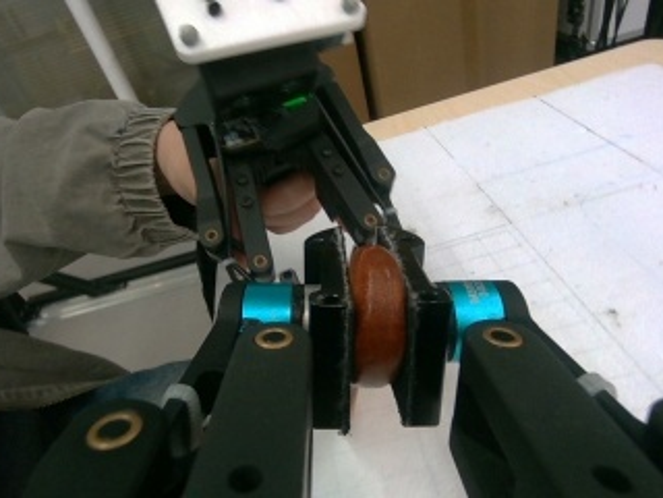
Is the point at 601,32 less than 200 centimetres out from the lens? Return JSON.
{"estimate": true}
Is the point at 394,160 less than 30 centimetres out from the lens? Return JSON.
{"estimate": false}
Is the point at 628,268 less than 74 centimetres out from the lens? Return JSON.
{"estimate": true}
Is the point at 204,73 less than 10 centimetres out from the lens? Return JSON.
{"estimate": false}
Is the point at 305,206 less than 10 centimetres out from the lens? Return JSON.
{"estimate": false}
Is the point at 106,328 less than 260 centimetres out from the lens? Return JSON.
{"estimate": true}
